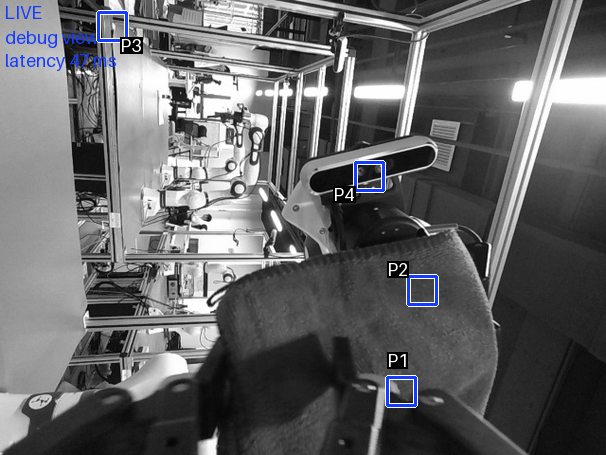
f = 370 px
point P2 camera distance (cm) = 17.5
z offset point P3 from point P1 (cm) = 141.0
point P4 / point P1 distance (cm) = 19.0
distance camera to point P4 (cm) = 30.9
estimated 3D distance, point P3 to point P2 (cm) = 189.2
